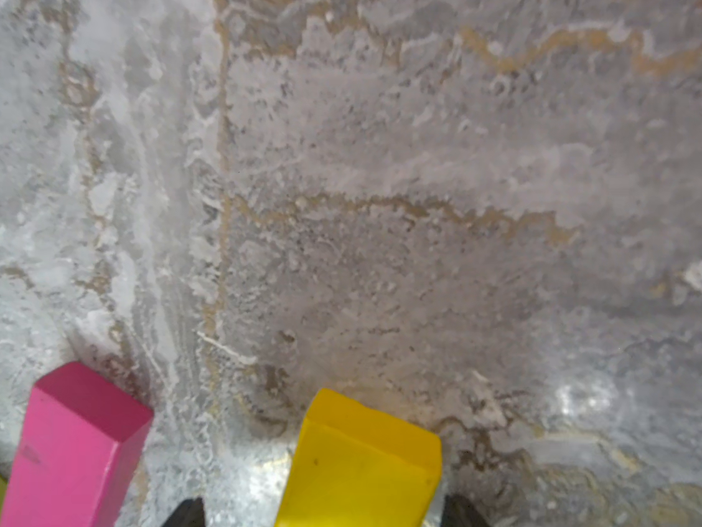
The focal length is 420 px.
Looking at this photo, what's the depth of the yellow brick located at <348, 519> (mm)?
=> 91
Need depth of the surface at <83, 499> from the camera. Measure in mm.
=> 106
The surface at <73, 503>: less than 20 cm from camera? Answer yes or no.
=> Yes
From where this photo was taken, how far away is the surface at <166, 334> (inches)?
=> 4.3
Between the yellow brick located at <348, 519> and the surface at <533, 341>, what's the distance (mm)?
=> 54
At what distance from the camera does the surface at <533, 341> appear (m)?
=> 0.091
